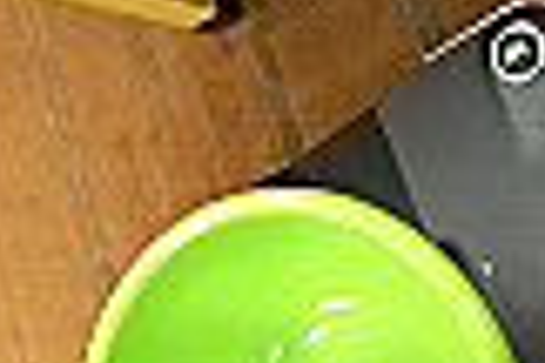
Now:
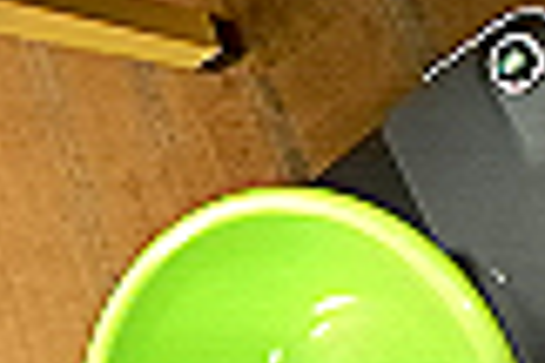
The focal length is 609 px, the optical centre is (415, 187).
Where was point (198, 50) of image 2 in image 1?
[195, 10]
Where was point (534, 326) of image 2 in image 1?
[521, 321]
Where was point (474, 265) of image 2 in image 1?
[466, 259]
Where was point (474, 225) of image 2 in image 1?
[464, 215]
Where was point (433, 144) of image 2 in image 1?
[429, 130]
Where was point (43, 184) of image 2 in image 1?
[31, 135]
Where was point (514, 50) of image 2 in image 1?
[518, 41]
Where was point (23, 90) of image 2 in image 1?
[13, 37]
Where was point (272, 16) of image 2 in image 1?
out of view
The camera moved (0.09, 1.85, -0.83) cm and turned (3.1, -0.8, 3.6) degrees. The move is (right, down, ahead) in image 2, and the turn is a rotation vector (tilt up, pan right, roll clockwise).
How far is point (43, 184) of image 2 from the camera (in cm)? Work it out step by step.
In image 1: (31, 135)
Lens distortion: small
Corrected for the turn = (31, 135) rotated by (-3.1, 0.8, -3.6) degrees = (42, 192)
Parallax in y = 192 − 184 = 8 px, too small to triangulate
Estimated depth ≈ 148.9 cm
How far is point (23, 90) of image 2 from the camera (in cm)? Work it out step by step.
In image 1: (13, 37)
Lens distortion: small
Corrected for the turn = (13, 37) rotated by (-3.1, 0.8, -3.6) degrees = (22, 97)
Parallax in y = 97 − 90 = 7 px, too small to triangulate
Estimated depth ≈ 150.3 cm
